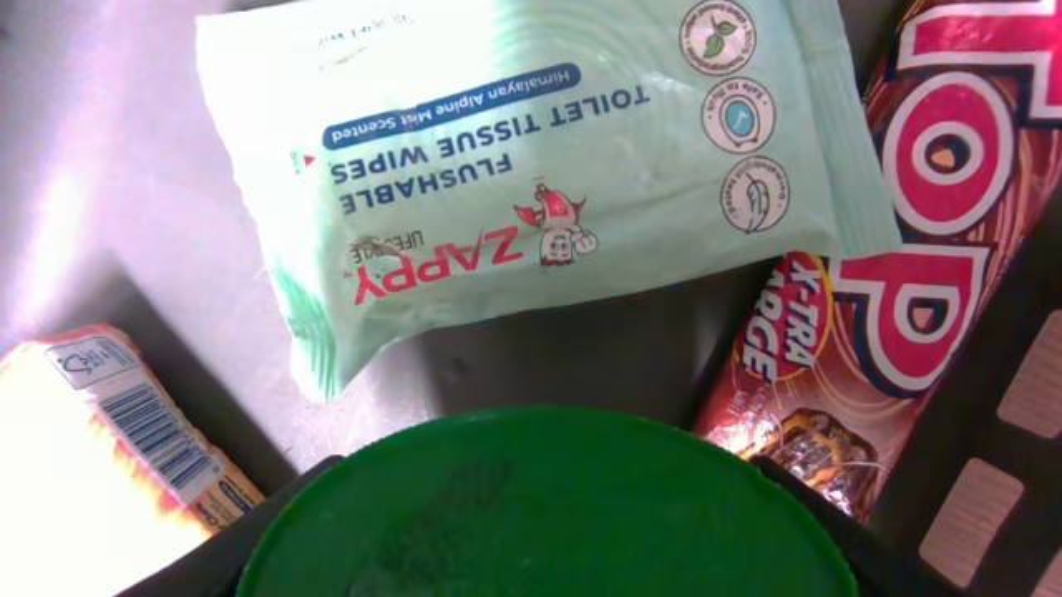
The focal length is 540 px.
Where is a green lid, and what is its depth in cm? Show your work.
Location: (551, 503)
Opposite edges: (292, 502), (795, 502)
Apparent span = 795 - 292 = 503 px
Physical span ≈ 6.2 cm
Depth = focal length · physical span / apparent span = 540 · 6.2 / 503 = 6.7 cm
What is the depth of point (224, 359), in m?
0.136
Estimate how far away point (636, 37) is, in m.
0.100
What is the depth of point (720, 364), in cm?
13.6
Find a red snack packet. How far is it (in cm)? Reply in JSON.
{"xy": [857, 329], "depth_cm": 11.5}
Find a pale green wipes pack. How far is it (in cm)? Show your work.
Location: (510, 156)
Opposite edges: (251, 211), (848, 54)
Apparent span = √((848 - 251)² + (211 - 54)²) = 617 px
Physical span ≈ 12.2 cm
Depth = focal length · physical span / apparent span = 540 · 12.2 / 617 = 10.7 cm
